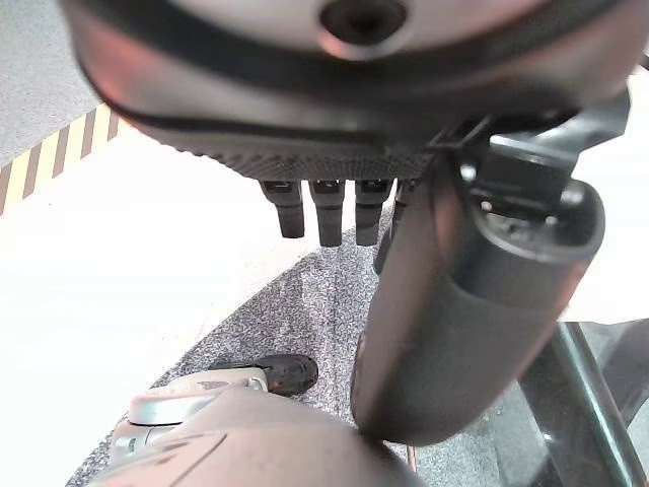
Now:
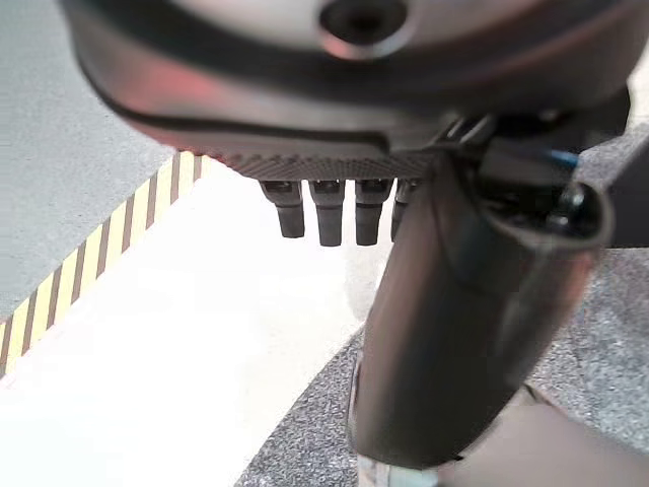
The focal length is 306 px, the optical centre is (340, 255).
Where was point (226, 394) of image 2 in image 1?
[44, 417]
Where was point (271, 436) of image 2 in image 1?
[92, 454]
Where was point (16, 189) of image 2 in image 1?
out of view
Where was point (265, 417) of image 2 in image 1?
[87, 437]
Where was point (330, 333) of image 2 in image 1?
[163, 351]
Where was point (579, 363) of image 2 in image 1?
hidden
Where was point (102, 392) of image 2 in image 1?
out of view
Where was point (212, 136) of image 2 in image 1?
on the gripper
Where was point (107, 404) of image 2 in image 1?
out of view
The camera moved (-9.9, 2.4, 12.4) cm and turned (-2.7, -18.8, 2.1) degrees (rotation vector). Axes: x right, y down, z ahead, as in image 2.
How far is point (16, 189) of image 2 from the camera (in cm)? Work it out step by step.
Match in image 1: out of view, so can't triangulate
Depth by eye ≈ 64.1 cm
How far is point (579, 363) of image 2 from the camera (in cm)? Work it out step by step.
Match in image 1: hidden, so can't triangulate
Depth by eye ≈ 45.6 cm
